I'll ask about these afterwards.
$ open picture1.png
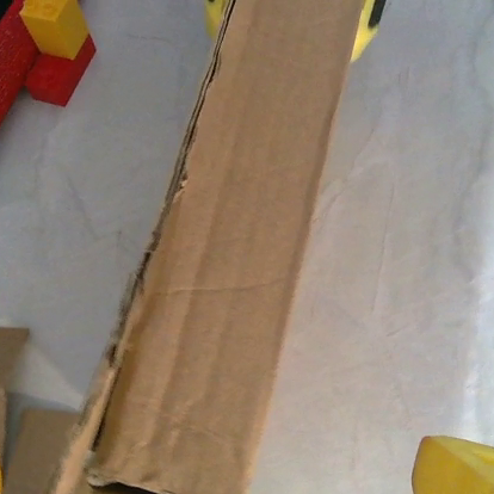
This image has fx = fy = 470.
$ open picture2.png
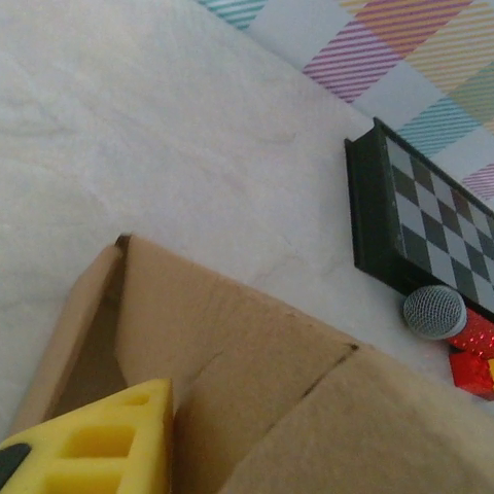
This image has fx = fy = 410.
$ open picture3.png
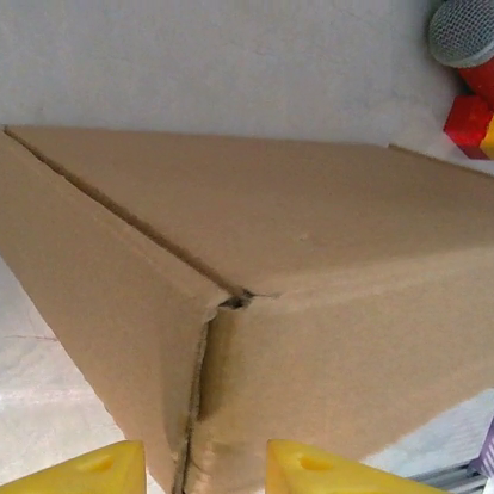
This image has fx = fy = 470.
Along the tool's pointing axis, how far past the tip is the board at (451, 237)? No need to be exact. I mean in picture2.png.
32 centimetres.
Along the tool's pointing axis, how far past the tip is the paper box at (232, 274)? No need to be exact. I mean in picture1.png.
7 centimetres.
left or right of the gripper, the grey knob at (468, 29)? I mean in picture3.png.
Right.
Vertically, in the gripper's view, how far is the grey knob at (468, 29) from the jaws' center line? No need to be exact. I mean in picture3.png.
Up 9 centimetres.
